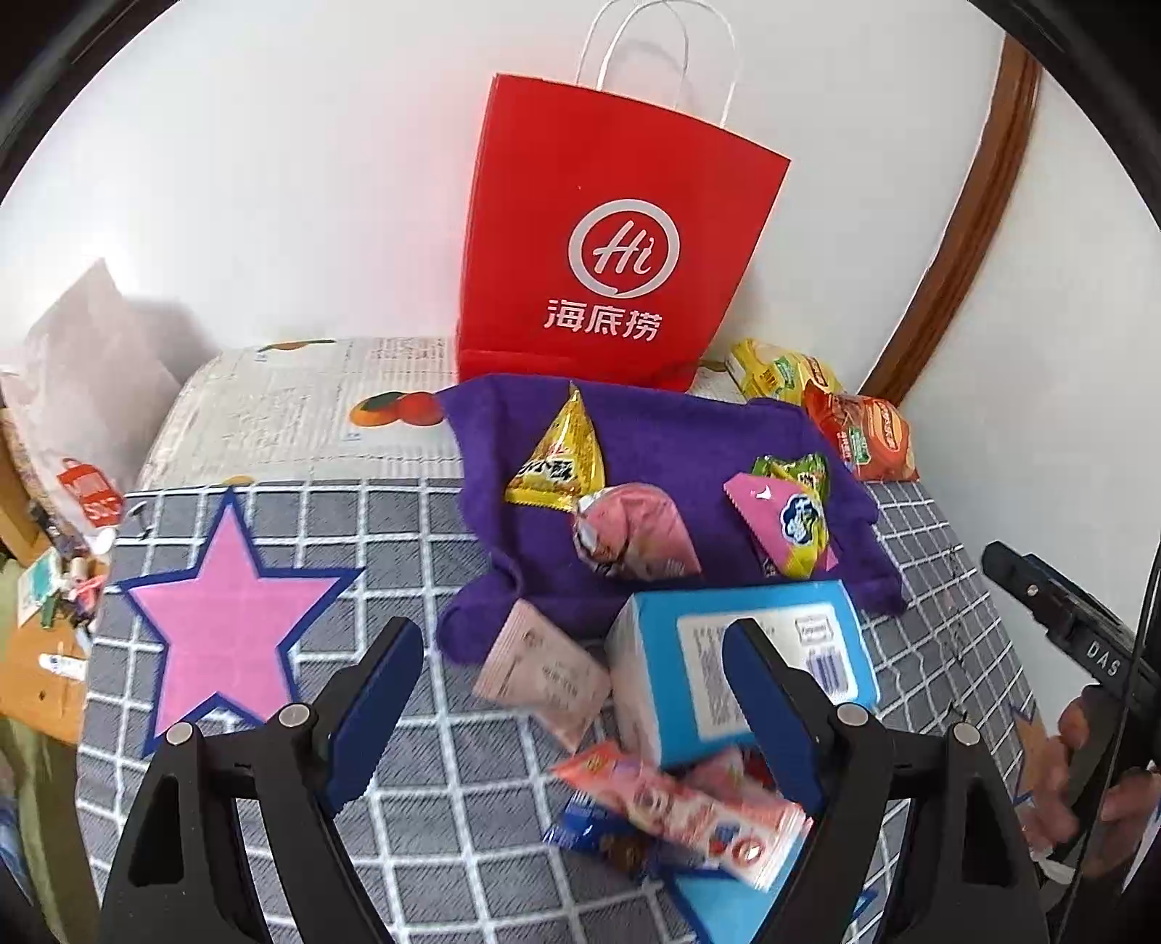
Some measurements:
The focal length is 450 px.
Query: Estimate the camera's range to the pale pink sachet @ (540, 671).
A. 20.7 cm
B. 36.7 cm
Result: A. 20.7 cm
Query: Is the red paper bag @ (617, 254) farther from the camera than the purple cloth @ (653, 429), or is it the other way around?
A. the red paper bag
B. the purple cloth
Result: B. the purple cloth
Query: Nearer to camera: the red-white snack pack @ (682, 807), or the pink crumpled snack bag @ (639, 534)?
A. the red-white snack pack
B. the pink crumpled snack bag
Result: A. the red-white snack pack
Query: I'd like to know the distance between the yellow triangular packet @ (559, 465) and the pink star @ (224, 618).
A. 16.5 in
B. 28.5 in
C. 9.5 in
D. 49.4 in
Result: C. 9.5 in
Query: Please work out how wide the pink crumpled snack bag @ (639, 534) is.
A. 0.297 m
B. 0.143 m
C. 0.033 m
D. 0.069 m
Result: D. 0.069 m
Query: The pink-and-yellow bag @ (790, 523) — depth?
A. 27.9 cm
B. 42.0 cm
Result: A. 27.9 cm
